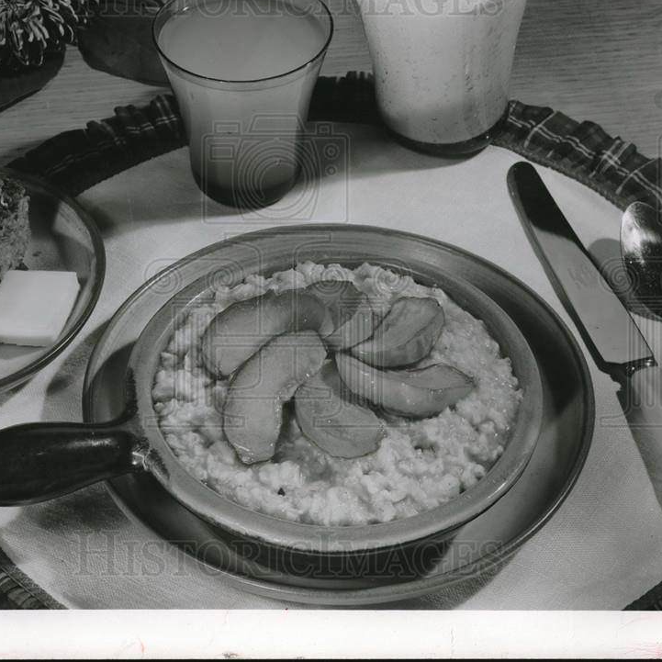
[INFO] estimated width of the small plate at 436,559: 190 millimeters.
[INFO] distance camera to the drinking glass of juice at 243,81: 588 millimeters.
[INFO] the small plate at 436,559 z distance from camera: 532 millimeters.
